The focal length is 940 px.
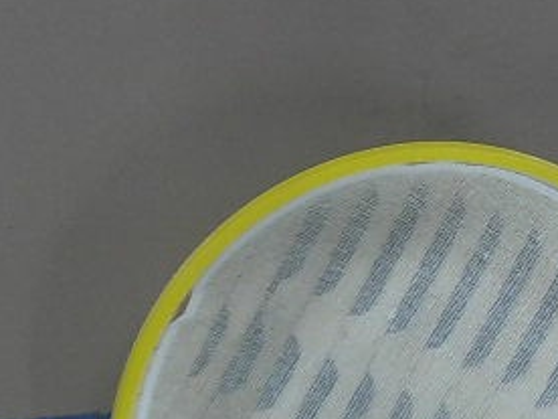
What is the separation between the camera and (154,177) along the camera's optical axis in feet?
1.243

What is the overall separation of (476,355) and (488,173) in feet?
0.228

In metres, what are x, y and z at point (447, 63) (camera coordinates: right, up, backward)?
(0.067, 0.058, -0.376)

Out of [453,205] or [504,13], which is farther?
[504,13]

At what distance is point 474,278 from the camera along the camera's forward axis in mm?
348

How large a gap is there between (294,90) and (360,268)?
3.10 inches

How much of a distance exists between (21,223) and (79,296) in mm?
37

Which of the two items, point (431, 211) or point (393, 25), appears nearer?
point (431, 211)

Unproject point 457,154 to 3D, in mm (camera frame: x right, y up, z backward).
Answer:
(60, 18, -315)

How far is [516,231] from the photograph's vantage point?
34.7 centimetres

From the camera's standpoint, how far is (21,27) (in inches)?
15.10

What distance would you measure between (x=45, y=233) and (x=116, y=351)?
0.055 meters

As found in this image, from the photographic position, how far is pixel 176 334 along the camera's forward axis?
34.0cm

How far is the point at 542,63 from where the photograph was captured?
14.75 inches

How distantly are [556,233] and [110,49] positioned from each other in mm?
188

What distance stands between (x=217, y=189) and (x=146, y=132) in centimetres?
3.6

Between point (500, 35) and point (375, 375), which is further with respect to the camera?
point (500, 35)

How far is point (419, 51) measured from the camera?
14.84 inches

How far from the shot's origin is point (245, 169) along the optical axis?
1.239ft

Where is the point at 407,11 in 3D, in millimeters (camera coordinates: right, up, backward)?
(51, 78, -378)

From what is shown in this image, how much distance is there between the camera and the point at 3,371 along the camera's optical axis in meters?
0.379
